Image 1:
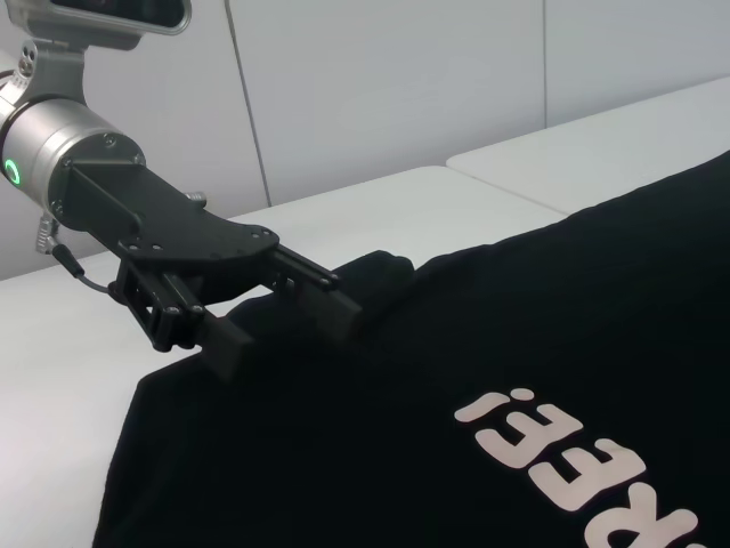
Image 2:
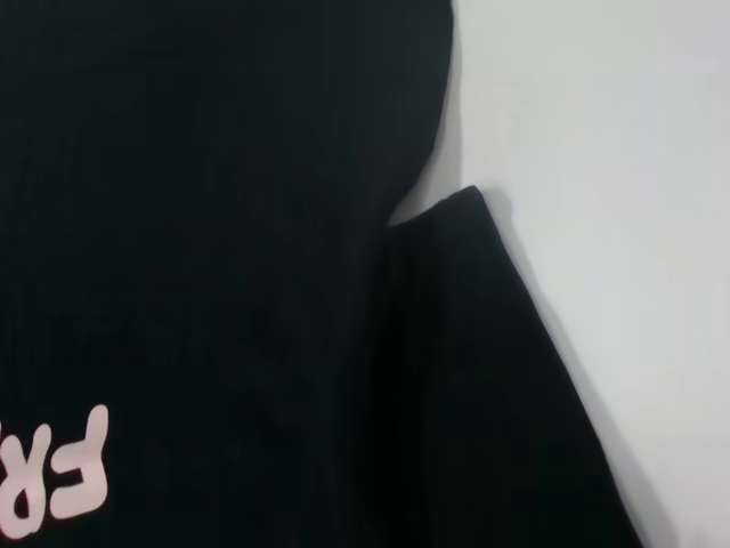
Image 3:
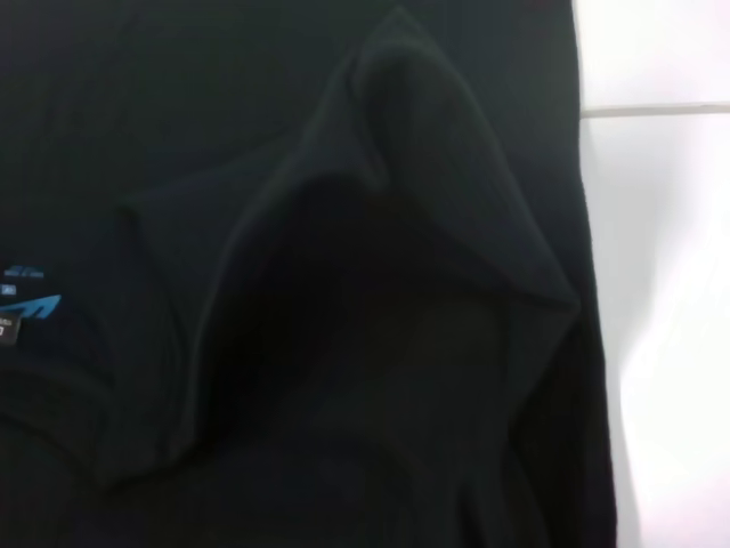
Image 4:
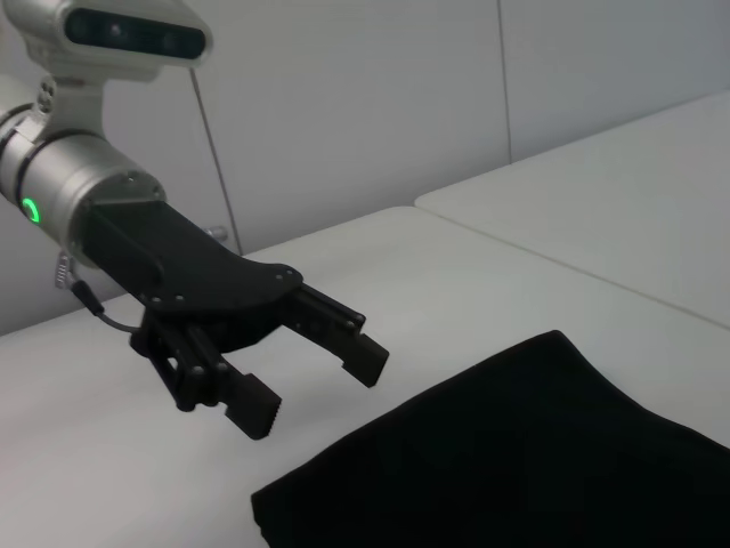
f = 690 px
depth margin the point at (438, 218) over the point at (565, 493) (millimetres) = 427
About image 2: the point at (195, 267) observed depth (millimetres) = 323
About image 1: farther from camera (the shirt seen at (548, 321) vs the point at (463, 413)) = shirt seen at (548, 321)
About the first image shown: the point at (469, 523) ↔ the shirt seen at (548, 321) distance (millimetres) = 189
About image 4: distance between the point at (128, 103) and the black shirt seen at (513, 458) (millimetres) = 554
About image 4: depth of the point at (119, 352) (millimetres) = 612
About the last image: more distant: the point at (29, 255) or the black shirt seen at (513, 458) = point at (29, 255)
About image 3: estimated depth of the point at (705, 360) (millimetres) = 227
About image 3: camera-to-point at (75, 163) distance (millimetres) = 358
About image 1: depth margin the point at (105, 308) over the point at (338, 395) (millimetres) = 169
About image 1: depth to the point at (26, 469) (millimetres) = 410
